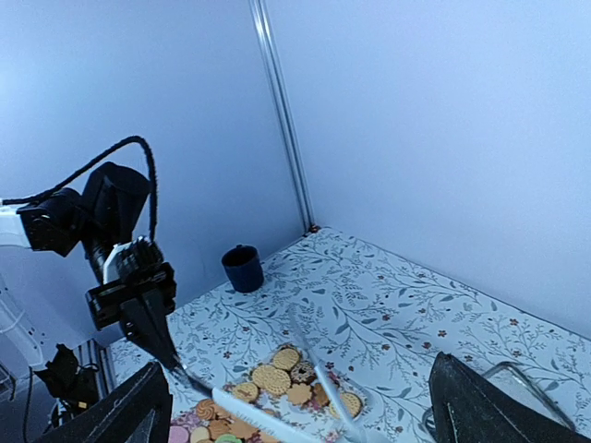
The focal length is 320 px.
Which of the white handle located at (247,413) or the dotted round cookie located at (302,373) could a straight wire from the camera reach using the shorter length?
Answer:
the white handle
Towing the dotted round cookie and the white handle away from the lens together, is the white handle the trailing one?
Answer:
yes
